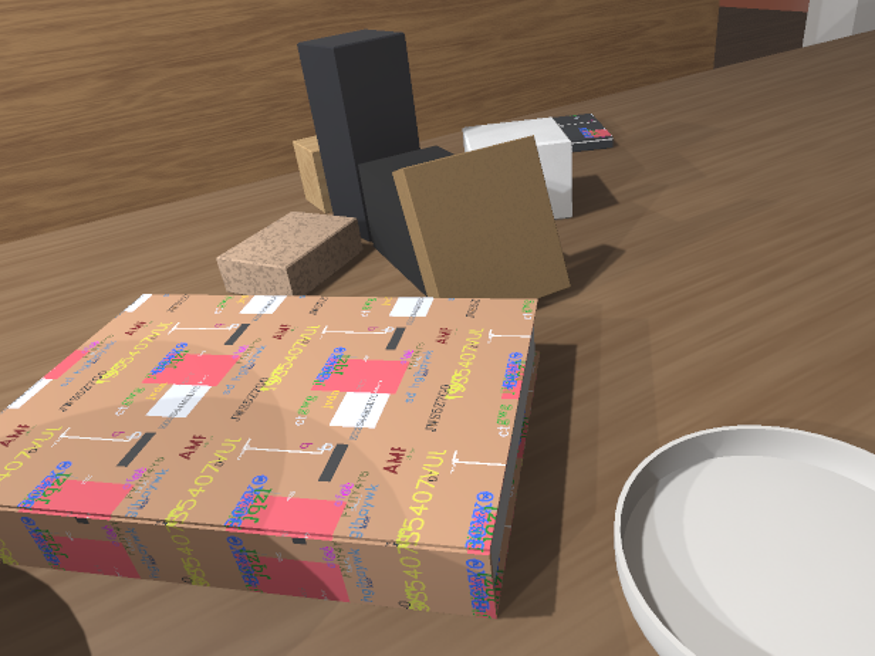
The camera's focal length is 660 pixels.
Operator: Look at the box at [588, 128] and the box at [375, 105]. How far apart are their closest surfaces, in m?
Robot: 0.142 meters
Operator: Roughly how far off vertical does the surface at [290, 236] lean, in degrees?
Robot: 90°
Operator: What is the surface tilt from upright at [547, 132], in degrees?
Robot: 90°
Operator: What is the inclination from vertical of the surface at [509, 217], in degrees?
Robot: 22°
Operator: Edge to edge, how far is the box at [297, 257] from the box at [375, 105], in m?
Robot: 0.010 meters
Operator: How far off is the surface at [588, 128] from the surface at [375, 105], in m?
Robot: 0.212 meters
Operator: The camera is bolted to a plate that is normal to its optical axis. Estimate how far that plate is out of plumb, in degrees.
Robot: 32°
